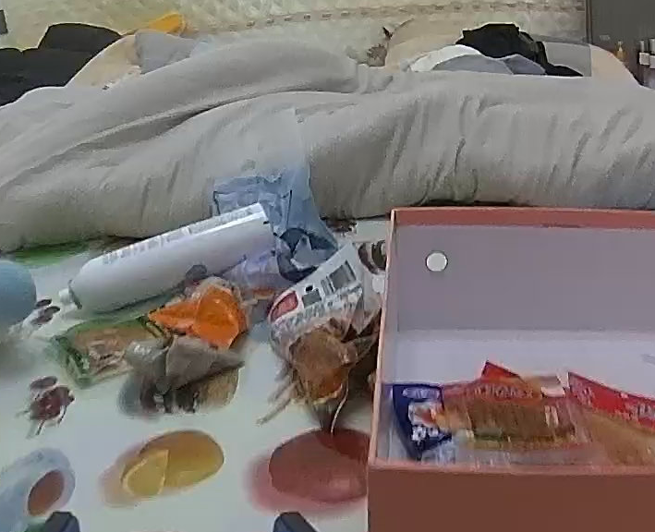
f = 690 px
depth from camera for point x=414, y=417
47.8 cm
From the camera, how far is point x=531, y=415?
44.9 cm
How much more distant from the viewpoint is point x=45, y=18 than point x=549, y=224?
137.9 cm
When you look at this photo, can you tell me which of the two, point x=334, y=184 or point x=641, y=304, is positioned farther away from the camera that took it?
point x=334, y=184
